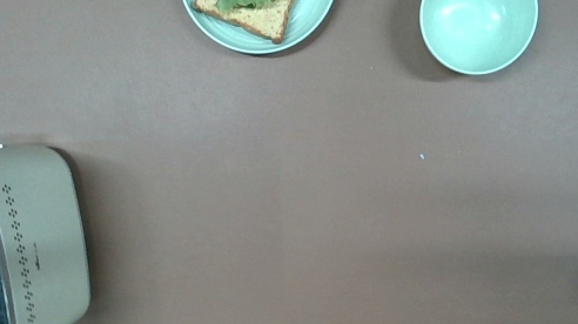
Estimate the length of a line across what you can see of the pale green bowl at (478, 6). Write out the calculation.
Physical size ≈ 13.2 cm
Edges: (421, 13), (537, 13)
Size in pixels = 537 - 421 = 116 px
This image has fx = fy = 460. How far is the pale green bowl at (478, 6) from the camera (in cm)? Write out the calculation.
Depth = focal length × physical size / size in pixels = 460 × 13.2 / 116 = 52.3 cm
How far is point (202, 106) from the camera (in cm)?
60.1
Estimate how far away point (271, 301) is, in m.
0.641
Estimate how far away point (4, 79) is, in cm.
60.5
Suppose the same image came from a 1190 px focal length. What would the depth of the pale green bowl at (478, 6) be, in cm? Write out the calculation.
Depth = focal length × physical size / size in pixels = 1190 × 13.2 / 116 = 135.4 cm
